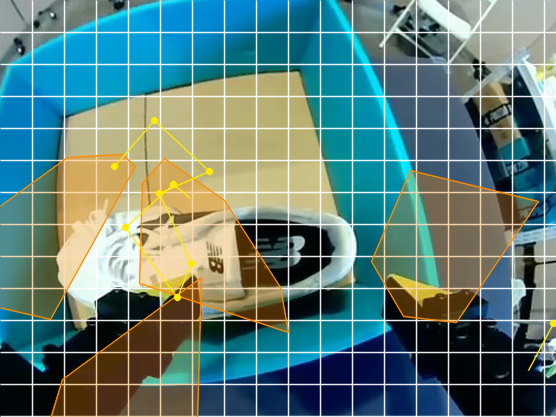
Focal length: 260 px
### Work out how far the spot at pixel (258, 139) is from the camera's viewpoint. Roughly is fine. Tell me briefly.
Roughly 30 cm.

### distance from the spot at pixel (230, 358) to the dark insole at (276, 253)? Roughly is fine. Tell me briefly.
I get 11 cm.

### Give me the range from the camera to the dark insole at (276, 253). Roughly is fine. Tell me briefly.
That's 24 cm.

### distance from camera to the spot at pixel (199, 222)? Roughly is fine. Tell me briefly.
It's about 18 cm away.

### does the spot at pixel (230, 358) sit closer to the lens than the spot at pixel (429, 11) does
Yes

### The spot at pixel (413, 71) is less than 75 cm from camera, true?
Yes

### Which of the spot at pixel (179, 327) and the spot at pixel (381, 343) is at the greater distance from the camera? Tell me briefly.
It would be the spot at pixel (381, 343).

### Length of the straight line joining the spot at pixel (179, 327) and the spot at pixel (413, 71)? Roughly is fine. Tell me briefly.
~48 cm

